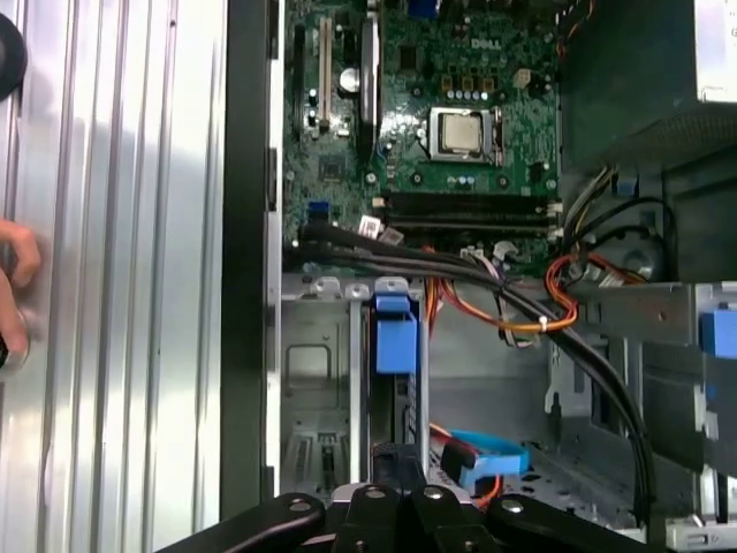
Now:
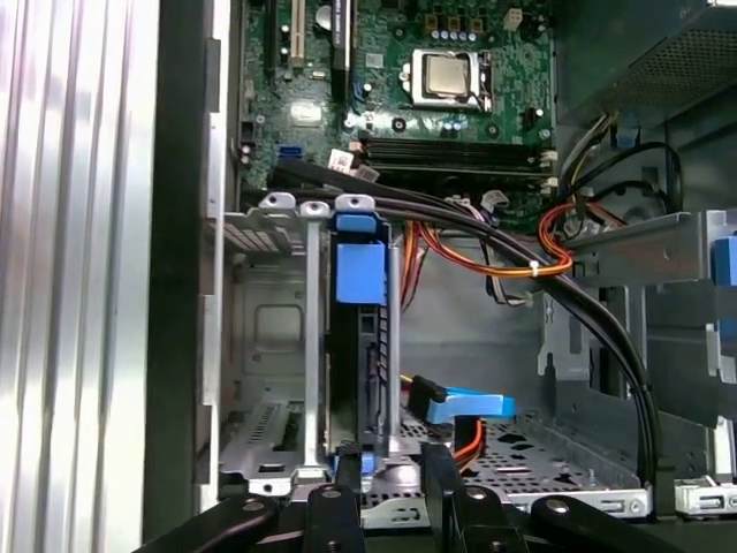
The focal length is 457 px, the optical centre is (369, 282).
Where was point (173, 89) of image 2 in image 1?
[238, 196]
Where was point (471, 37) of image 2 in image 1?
[483, 96]
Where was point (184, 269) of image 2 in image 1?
[251, 351]
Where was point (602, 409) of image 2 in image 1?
[603, 443]
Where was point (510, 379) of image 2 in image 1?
[518, 410]
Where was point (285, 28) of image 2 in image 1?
[312, 92]
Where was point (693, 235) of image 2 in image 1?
[684, 305]
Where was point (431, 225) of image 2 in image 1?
[450, 280]
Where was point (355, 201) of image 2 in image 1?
[391, 284]
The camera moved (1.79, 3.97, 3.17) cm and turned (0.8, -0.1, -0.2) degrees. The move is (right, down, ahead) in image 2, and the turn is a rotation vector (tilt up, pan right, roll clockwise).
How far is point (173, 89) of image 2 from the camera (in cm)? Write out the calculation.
Match in image 1: (238, 196)
Lens distortion: small
With the camera's turn undone = (238, 196) rotated by (-0.8, 0.1, 0.2) degrees = (239, 202)
Shift in y = 202 - 89 = 113 px
Pixels from centre = 202 - 282 = -80 px
Depth = (focal length × move down - pixels from centre × move ahead) / shift = (457 × 3.97 - (-80) × 3.17) / 113 = (1814.29 - (-253.6)) / 113 = 2067.89 / 113 = 18.3 cm
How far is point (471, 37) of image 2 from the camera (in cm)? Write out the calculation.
Match in image 1: (483, 96)
Lens distortion: small
With the camera's turn undone = (483, 96) rotated by (-0.8, 0.1, 0.2) degrees = (484, 104)
Shift in y = 104 - 37 = 67 px
Pixels from centre = 104 - 282 = -178 px
Depth = (focal length × move down - pixels from centre × move ahead) / shift = (457 × 3.97 - (-178) × 3.17) / 67 = (1814.29 - (-564.26)) / 67 = 2378.55 / 67 = 35.5 cm
